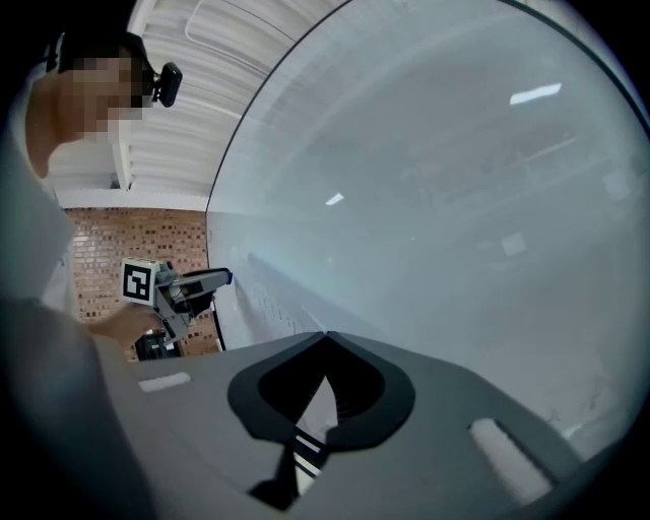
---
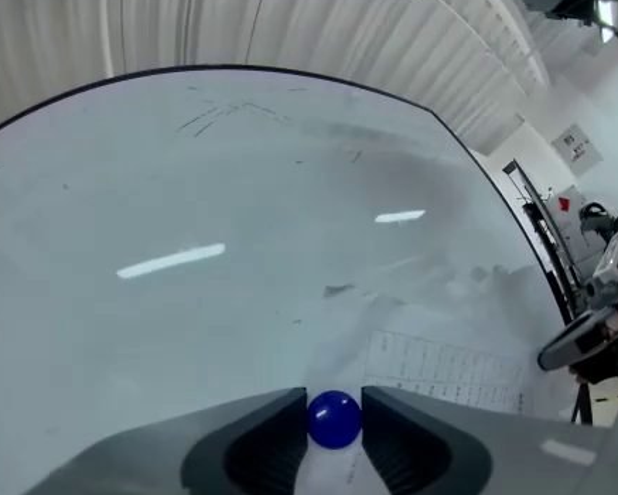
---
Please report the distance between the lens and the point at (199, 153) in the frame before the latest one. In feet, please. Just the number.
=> 4.0
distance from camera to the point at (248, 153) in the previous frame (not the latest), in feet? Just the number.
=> 0.9
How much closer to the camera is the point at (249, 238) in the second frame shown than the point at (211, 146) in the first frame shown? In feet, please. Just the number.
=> 3.4
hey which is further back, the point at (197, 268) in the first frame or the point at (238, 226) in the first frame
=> point at (197, 268) in the first frame
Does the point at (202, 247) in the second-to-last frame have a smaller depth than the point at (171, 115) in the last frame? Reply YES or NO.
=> NO
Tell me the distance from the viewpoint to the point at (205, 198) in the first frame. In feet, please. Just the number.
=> 5.7
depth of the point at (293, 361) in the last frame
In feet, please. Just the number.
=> 0.4
